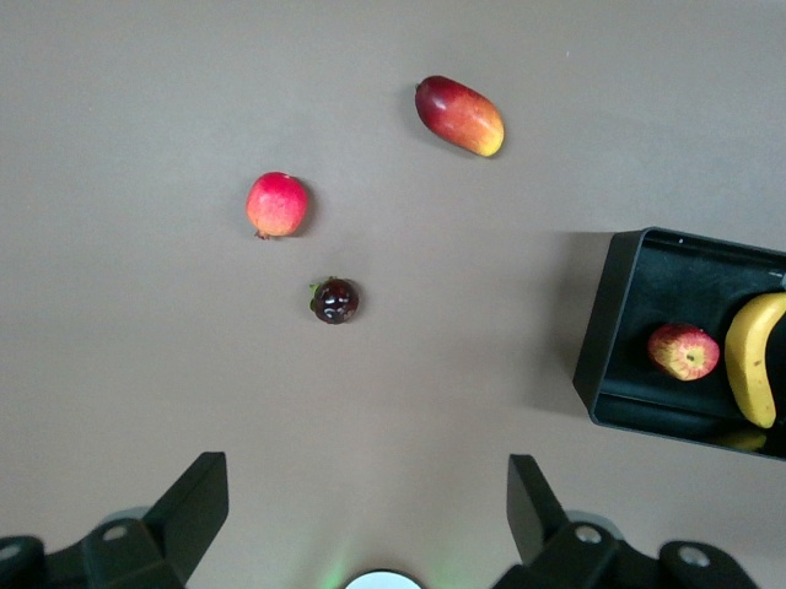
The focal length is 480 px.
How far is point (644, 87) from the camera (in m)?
0.593
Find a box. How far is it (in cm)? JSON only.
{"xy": [604, 350], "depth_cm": 56.2}
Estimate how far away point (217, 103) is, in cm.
62.2
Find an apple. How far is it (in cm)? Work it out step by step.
Position in the image: (684, 352)
Opposite edges: (666, 372), (701, 329)
Apparent size = sqrt((701 - 666)^2 + (372 - 329)^2) = 55 px
Actual size: about 6.8 cm
Distance = focal length * actual size / apparent size = 480 * 6.8 / 55 = 59.3 cm
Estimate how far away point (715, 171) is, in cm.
60.8
